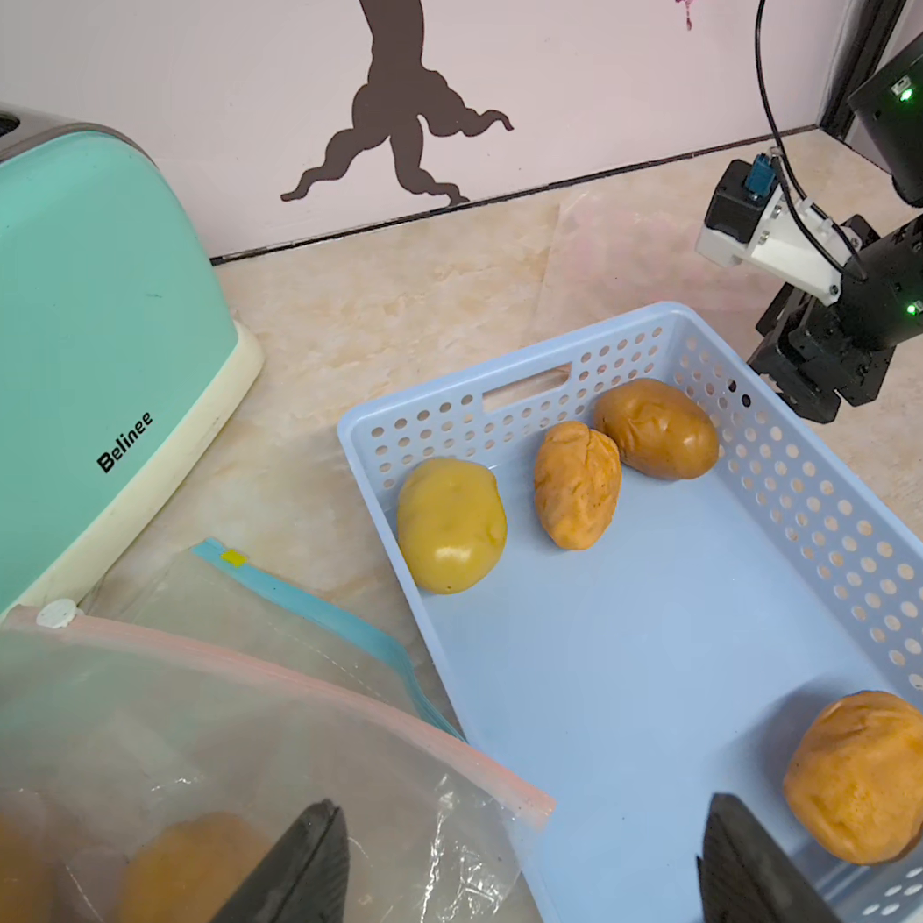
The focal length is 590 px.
sideways move needed to align with the blue zip @ (x=305, y=609) (centimetres)? 12.6cm to the left
Along the approach axis only, how far from the fingertips to the blue zip @ (x=305, y=609) (centimetres)? About 22.5cm
